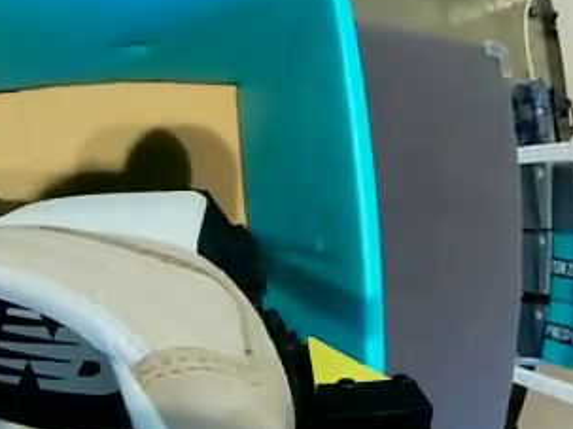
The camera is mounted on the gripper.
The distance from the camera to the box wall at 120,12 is 15.0 cm.
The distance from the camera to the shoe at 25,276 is 7.4 cm.
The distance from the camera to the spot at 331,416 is 7.8 cm.
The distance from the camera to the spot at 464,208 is 36.0 cm.
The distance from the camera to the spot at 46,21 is 14.0 cm.
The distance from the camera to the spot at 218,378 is 7.2 cm.
